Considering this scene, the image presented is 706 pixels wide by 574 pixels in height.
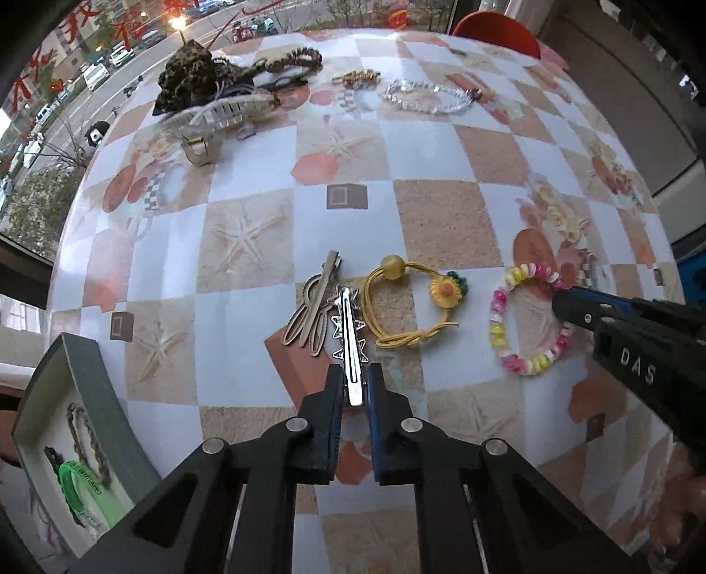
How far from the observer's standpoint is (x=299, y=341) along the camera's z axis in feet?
0.46

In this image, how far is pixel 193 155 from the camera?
16.2 centimetres

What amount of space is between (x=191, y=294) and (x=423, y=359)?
5.55 inches

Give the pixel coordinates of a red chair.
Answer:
(493, 24)

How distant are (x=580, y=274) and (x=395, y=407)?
7.19 inches

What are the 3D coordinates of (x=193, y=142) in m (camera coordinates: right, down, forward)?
(-0.123, -0.120, 0.153)

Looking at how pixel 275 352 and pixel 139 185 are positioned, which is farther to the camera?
pixel 139 185

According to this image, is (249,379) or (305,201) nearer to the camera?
(249,379)

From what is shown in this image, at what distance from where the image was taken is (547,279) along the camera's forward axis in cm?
15.0

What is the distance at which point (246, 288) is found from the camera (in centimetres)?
14.7

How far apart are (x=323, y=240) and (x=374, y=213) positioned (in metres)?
0.04

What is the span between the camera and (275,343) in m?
0.14

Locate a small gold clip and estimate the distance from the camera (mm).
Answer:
(360, 77), 196 mm

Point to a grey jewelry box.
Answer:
[61,425]

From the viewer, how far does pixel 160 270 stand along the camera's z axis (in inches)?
5.81

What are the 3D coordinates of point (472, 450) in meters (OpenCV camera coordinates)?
(0.032, 0.041, 0.063)

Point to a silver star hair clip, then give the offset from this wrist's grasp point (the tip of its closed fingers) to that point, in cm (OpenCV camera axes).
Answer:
(348, 335), offset (-0.3, -1.8, 0.4)

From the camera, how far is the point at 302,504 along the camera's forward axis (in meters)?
0.12

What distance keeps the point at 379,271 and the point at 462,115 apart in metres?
0.18

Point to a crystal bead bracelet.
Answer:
[428, 95]

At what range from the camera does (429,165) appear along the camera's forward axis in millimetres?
171

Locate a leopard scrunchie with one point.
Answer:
(190, 74)
